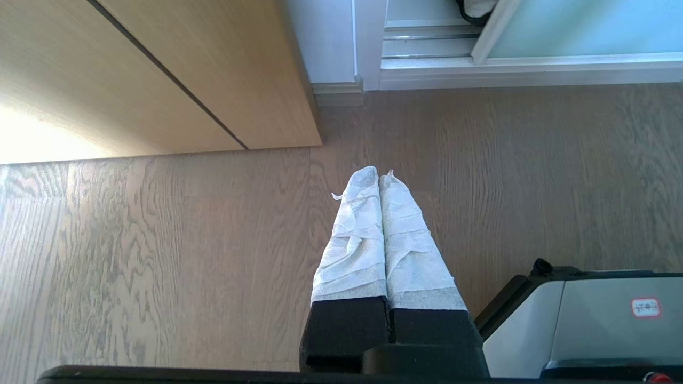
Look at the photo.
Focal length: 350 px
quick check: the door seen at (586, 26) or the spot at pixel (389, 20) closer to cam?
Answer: the door seen at (586, 26)
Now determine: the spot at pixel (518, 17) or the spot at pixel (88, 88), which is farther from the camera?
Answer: the spot at pixel (518, 17)
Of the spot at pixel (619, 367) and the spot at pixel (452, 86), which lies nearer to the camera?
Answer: the spot at pixel (619, 367)
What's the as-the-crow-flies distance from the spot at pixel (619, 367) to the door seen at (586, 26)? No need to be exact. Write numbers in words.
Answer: five hundred forty-two millimetres
